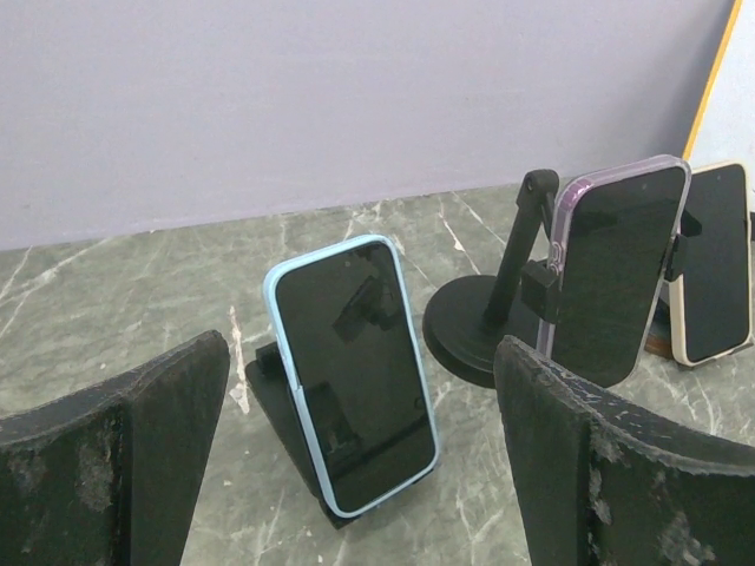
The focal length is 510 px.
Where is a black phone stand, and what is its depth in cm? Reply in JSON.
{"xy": [266, 370], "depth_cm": 36.5}
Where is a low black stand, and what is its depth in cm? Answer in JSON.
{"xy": [477, 311], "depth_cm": 41.8}
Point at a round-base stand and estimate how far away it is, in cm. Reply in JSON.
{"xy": [464, 341], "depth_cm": 39.4}
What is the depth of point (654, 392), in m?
0.391
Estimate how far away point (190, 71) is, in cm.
41.6
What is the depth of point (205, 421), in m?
0.130
